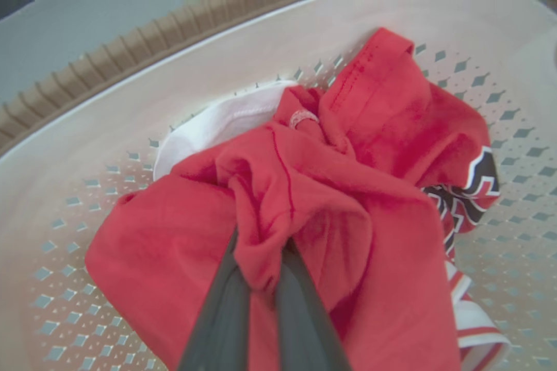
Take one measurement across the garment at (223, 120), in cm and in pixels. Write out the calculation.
Physical size: about 8.3 cm
Edge pixels: (157, 156), (295, 83)
Size in pixels = sqrt((295 - 157)^2 + (156 - 83)^2) = 156 px
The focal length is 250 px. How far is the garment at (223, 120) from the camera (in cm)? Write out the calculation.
Distance from the camera = focal length * physical size / size in pixels = 250 * 8.3 / 156 = 13.3 cm
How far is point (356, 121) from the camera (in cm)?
13.1
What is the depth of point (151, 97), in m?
0.105
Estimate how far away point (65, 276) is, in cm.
12.5
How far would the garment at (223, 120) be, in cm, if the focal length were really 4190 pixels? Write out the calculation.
Distance from the camera = focal length * physical size / size in pixels = 4190 * 8.3 / 156 = 222.9 cm
